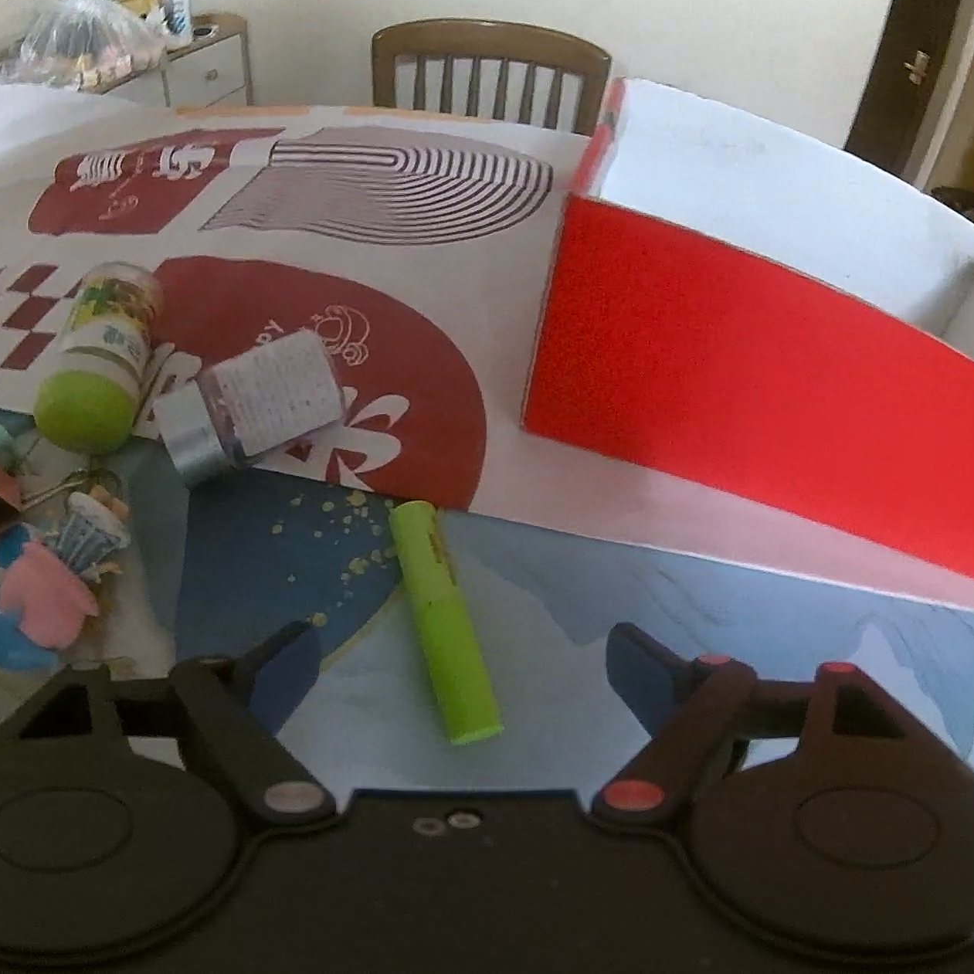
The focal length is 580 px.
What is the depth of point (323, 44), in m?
0.90
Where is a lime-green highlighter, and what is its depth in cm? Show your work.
Position in the image: (449, 626)
Edge pixels: (415, 629), (469, 613)
Span in pixels = √((469 − 415)² + (629 − 613)²) = 56 px
Real span ≈ 1.7 cm
Depth = focal length × real span ÷ span in pixels = 580 × 1.7 ÷ 56 = 17.6 cm
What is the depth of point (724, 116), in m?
0.26
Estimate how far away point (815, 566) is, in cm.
20.8
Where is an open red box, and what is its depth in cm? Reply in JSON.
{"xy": [789, 402], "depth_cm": 17.6}
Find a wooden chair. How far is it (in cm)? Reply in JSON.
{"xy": [489, 41], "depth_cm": 83.8}
